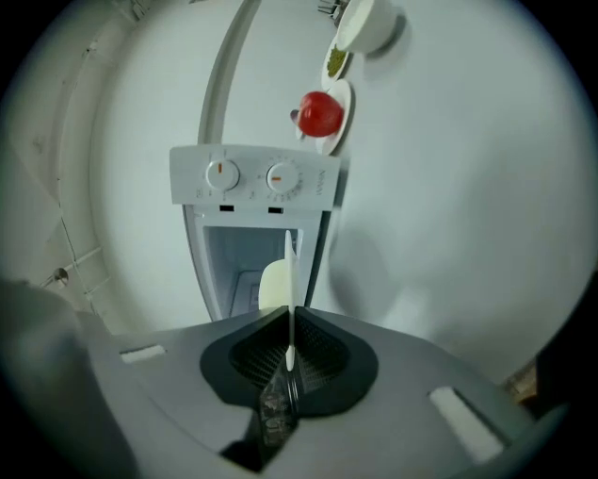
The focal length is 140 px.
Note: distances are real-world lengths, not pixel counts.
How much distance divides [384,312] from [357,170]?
0.177 m

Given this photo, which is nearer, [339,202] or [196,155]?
[196,155]

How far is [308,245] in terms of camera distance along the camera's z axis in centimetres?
27.0

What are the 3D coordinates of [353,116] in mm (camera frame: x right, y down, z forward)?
(83, -185, 166)

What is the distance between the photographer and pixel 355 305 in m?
0.172

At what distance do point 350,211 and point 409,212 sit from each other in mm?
96

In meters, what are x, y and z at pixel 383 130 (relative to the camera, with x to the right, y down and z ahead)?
(0.094, -0.120, 0.120)

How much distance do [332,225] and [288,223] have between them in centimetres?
7.9

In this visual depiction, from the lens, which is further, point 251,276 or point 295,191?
point 251,276

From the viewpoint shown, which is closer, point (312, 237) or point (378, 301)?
point (378, 301)

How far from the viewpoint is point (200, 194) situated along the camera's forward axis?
165mm

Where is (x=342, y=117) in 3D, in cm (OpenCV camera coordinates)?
(7.1, -19.8, 18.3)

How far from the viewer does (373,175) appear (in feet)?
0.480

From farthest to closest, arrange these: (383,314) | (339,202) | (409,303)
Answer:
(339,202), (383,314), (409,303)

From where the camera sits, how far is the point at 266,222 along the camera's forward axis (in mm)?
236

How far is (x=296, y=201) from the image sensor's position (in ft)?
0.648

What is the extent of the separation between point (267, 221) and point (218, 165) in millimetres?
116

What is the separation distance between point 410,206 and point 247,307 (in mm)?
479

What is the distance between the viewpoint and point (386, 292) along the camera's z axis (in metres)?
0.123

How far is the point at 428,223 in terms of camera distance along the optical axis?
8.4 centimetres

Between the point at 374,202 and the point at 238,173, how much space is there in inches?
6.63

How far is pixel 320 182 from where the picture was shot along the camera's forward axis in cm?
19.1

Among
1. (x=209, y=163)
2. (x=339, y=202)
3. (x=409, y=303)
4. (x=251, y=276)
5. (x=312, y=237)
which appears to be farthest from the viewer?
(x=251, y=276)
